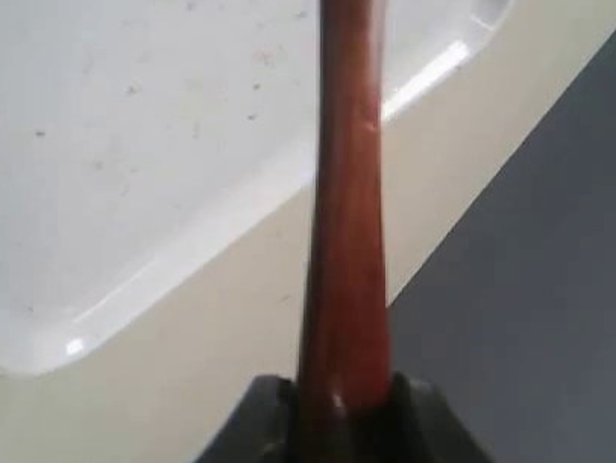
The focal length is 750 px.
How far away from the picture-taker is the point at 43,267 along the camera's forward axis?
26.7 cm

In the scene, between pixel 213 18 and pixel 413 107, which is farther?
pixel 413 107

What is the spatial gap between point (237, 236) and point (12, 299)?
0.314ft

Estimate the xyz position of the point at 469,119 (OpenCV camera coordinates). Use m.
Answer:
(0.094, -0.065, 0.430)

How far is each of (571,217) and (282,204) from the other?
25.6 cm

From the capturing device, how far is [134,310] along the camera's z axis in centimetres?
32.2

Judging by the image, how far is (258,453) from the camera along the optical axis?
0.090 m

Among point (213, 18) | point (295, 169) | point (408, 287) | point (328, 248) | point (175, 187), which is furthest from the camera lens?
point (408, 287)

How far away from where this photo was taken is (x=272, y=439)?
0.094m

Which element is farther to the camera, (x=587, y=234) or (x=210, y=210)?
(x=587, y=234)

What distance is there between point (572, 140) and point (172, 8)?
36.8 centimetres

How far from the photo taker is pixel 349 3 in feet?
0.318

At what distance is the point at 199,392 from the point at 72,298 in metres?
0.203

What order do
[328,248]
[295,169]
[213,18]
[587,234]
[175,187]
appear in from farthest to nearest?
[587,234]
[295,169]
[175,187]
[213,18]
[328,248]

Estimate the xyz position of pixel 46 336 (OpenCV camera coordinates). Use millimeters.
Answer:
(-102, 41, 300)

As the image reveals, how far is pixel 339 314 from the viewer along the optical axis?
0.339 feet

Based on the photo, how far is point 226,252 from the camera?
0.355 meters

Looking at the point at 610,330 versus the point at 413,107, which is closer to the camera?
the point at 413,107

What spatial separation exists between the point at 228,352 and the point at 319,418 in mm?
361

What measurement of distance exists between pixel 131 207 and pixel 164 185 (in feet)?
0.046

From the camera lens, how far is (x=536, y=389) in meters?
0.558

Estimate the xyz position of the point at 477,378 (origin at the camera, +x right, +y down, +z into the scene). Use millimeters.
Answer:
(134, 117, 588)

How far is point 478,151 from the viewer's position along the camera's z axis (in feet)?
1.577
